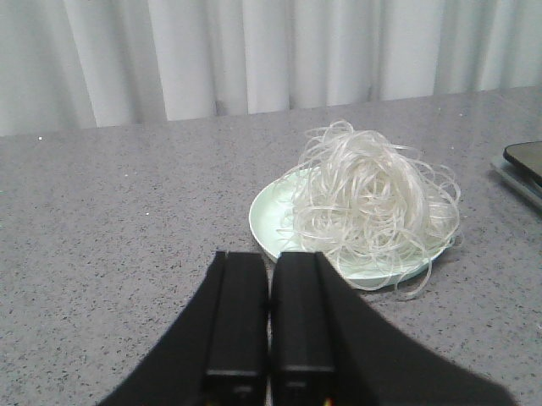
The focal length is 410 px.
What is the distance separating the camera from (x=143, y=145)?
0.614 meters

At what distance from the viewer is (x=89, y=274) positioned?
0.367 m

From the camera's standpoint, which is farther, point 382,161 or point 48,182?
point 48,182

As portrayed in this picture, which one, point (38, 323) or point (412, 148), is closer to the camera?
point (38, 323)

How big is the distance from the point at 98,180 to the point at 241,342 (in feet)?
1.611

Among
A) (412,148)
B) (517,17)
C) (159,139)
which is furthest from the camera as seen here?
(517,17)

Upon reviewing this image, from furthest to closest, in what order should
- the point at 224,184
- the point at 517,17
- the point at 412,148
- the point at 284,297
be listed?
1. the point at 517,17
2. the point at 412,148
3. the point at 224,184
4. the point at 284,297

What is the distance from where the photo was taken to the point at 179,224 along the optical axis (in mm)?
428

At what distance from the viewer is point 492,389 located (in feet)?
0.202

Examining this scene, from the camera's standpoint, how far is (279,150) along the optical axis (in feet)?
1.878

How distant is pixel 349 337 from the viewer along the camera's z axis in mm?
74

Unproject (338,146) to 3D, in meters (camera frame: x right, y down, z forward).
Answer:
(0.058, -0.033, 0.361)

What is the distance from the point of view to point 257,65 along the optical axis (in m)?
0.675

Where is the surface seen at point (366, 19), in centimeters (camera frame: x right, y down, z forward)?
(15.3, -26.6, 67.6)

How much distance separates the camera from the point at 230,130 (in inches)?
25.43

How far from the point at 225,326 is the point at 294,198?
0.359 m

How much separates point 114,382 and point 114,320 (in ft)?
0.186

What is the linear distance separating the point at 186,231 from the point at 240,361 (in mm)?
350

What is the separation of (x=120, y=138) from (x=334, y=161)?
0.407 meters

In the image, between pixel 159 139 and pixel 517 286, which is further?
pixel 159 139

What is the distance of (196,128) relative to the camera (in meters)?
0.660

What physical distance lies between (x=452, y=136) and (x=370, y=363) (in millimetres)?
591

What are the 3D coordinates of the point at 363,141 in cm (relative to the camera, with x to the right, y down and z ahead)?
(7.7, -3.6, 34.9)
